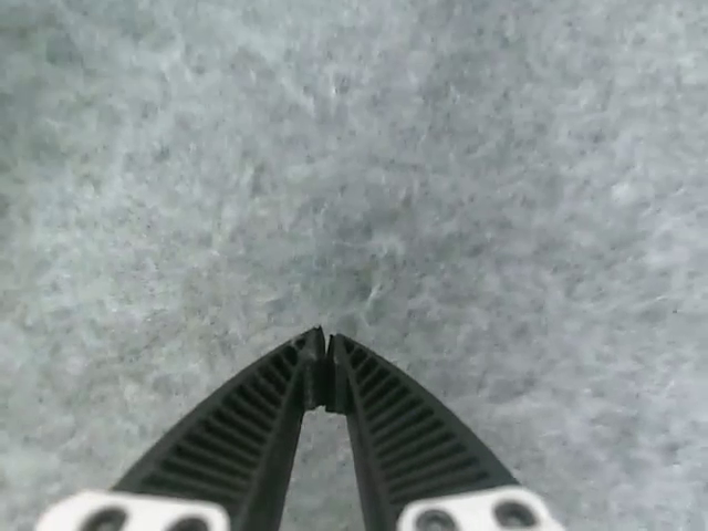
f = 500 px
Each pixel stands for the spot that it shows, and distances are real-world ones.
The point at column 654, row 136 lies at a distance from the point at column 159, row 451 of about 16.6 cm.
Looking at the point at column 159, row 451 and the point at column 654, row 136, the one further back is the point at column 654, row 136.
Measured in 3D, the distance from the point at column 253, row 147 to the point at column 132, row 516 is 11.2 cm.
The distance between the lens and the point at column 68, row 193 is 15.5 cm.
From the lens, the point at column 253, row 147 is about 15.7 cm away.
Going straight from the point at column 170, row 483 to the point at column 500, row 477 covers 5.3 cm.
